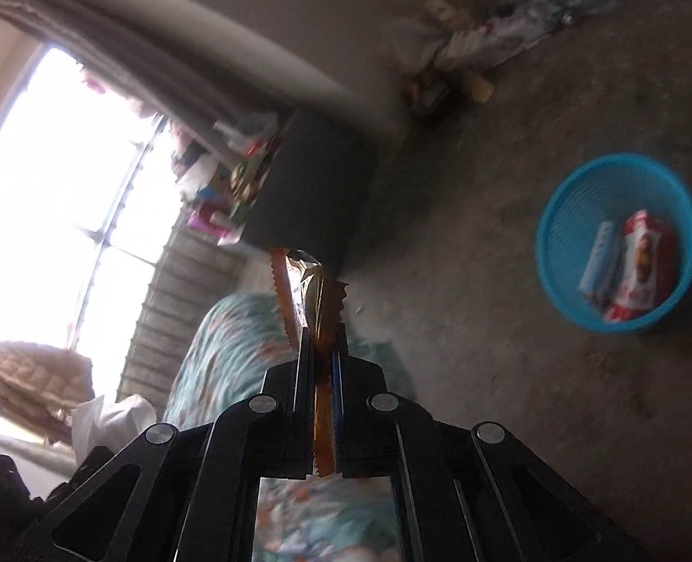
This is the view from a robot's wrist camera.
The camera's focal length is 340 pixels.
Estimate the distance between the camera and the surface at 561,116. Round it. around 26 inches
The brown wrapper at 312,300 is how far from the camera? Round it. around 5 inches
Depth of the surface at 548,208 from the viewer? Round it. around 18 inches
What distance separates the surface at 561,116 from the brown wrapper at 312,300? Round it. around 35 inches
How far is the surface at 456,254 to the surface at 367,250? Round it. around 16 inches
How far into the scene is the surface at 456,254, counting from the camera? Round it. around 34 inches
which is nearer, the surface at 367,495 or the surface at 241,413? the surface at 241,413
